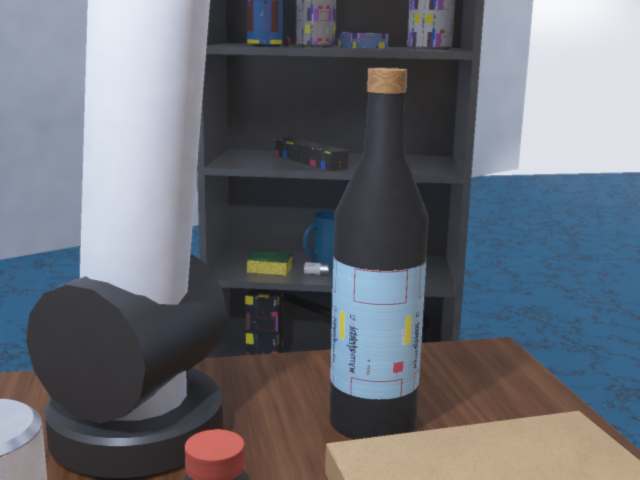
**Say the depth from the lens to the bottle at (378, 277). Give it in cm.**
59.6 cm

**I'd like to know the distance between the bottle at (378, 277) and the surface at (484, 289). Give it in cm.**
251.3 cm

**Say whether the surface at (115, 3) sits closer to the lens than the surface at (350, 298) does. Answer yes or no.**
yes

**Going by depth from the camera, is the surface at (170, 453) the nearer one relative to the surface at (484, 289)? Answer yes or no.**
yes

